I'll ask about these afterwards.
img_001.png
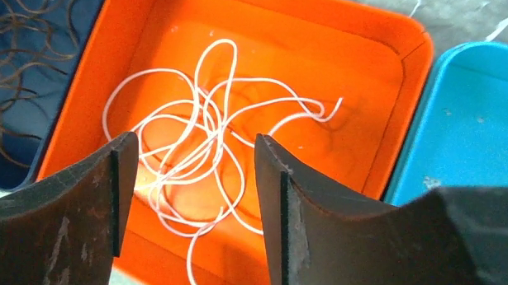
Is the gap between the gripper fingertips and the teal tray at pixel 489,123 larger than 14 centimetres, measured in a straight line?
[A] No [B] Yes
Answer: [B]
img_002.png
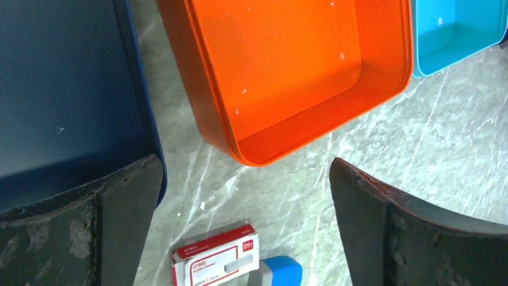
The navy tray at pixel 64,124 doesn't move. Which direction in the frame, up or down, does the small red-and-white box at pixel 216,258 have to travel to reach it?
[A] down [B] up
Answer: [B]
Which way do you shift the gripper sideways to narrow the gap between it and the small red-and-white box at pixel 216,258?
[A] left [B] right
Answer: [A]
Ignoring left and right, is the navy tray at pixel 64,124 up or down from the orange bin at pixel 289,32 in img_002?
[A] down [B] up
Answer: [A]
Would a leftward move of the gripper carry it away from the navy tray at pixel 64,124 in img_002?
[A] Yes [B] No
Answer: [B]
